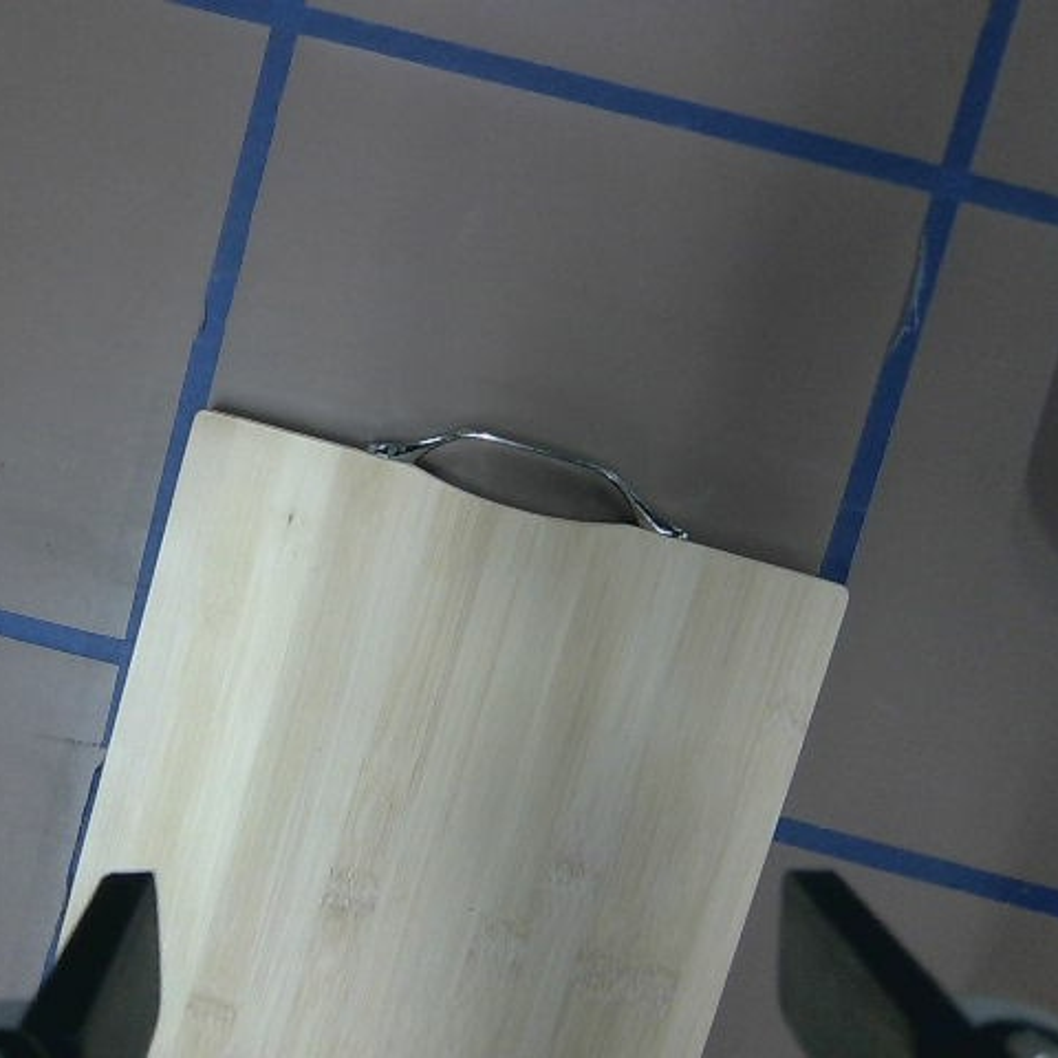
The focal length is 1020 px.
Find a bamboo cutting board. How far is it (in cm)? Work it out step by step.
Location: (450, 761)
Endpoints: (121, 715), (752, 889)
Apparent size = √((752 − 121)² + (889 − 715)²) = 655 px
True size ≈ 23.6 cm
Depth = focal length × true size ÷ apparent size = 1020 × 23.6 ÷ 655 = 36.8 cm
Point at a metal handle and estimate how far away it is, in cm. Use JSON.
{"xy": [391, 450], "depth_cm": 37.1}
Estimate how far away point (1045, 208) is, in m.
0.355
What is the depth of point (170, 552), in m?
0.369
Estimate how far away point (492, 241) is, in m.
0.366
